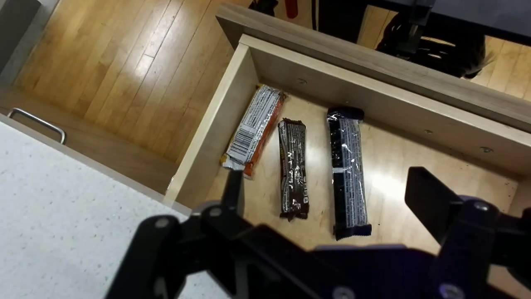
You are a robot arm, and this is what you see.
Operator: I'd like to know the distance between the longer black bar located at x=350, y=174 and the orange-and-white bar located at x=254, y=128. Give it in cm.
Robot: approx. 13.2 cm
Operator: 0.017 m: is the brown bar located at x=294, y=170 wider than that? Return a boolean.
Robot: true
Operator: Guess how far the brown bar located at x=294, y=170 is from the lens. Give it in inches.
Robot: approx. 14.5 in
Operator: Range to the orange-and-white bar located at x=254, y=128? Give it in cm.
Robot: approx. 38.7 cm
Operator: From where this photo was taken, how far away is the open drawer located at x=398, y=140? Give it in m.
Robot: approx. 0.386 m
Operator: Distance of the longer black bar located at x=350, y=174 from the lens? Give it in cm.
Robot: approx. 36.7 cm
